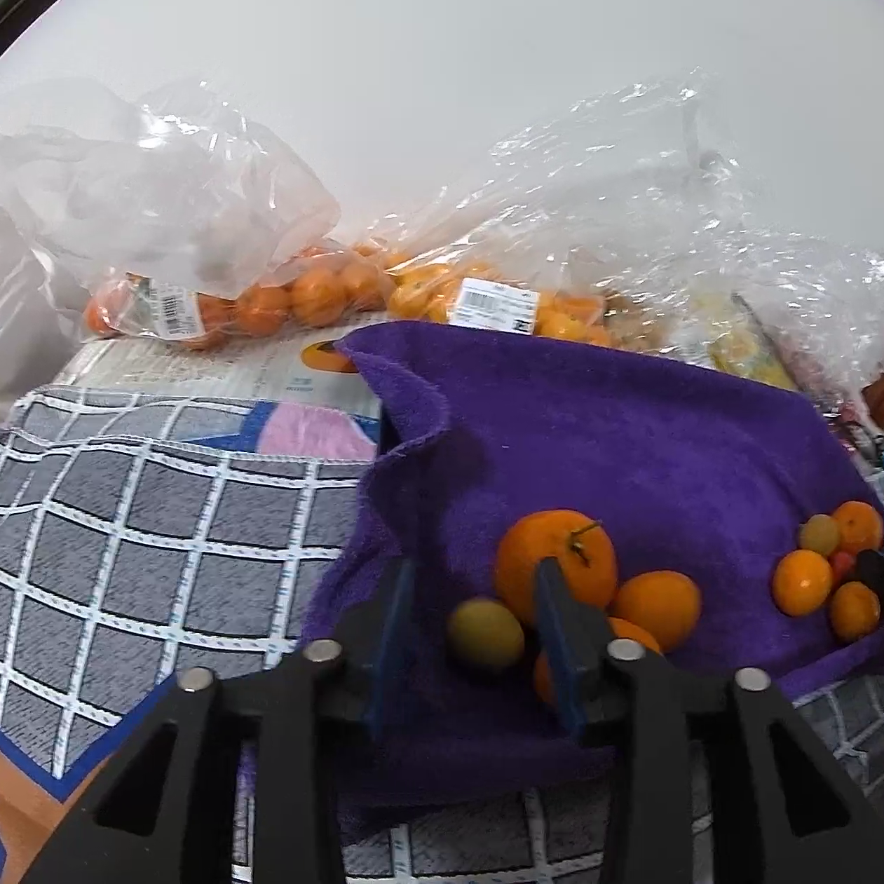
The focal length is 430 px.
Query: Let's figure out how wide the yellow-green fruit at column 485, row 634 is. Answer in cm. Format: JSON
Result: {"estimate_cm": 2.4}
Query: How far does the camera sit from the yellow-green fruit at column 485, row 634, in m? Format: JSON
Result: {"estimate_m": 0.125}
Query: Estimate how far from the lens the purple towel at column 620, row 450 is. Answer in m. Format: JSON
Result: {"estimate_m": 0.231}
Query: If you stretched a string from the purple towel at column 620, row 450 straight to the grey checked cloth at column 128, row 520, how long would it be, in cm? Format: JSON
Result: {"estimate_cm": 24.9}
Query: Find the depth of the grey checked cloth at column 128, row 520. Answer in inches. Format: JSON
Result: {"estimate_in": 5.5}
